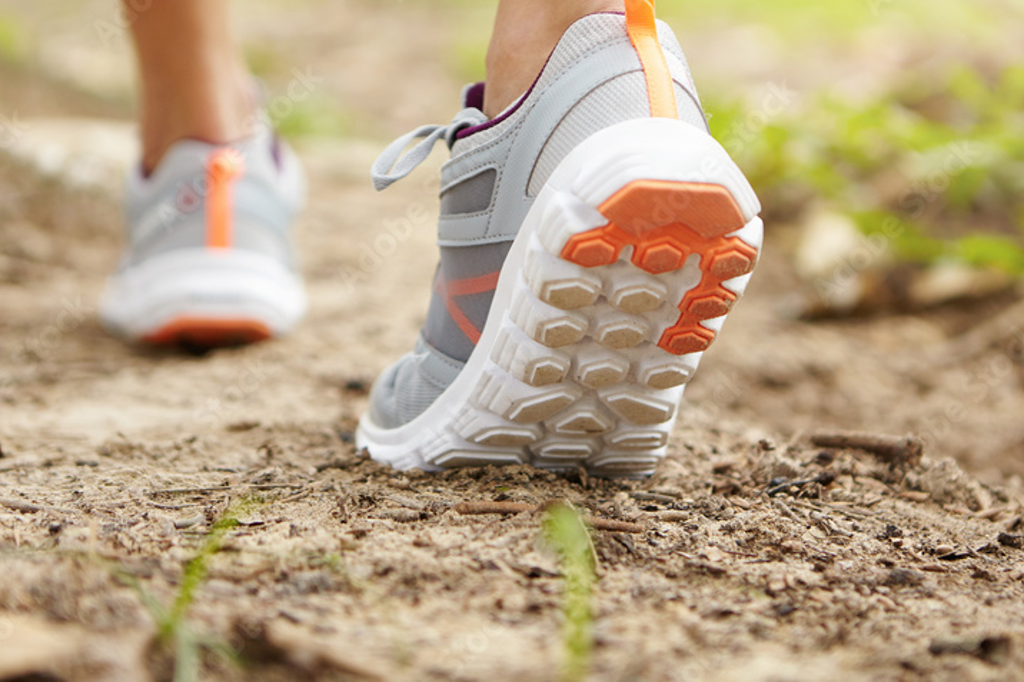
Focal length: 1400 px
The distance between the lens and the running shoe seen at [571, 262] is 504 mm.
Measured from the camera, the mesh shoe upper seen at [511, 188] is 563 mm away.
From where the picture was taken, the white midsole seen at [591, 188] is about 498 mm away.
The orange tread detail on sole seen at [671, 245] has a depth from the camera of 501 mm.
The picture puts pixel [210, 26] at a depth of 841 mm.
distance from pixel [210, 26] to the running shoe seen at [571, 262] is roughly 420 mm
